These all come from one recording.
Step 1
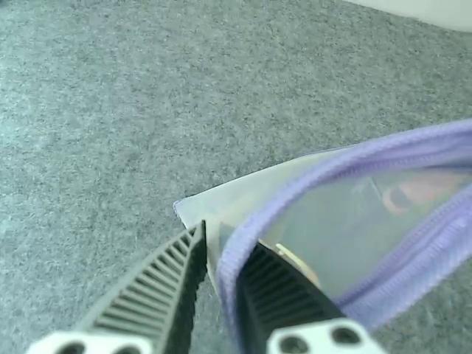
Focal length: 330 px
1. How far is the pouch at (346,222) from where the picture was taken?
0.211 metres
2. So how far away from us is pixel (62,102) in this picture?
0.253 metres
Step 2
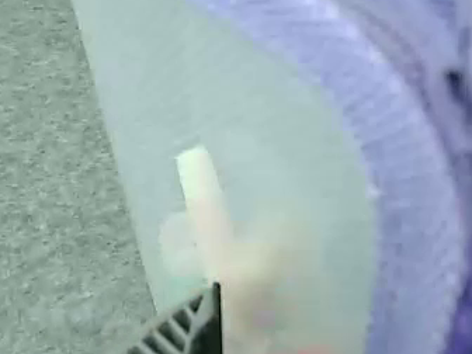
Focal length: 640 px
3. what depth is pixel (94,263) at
0.281 metres
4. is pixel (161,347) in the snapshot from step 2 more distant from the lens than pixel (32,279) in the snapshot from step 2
no
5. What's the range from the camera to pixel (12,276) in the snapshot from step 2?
0.274 metres
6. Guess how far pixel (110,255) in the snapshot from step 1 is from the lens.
0.228 metres
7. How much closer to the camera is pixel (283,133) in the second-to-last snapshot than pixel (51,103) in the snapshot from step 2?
0.047 metres
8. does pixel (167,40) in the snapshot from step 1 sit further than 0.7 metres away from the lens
no
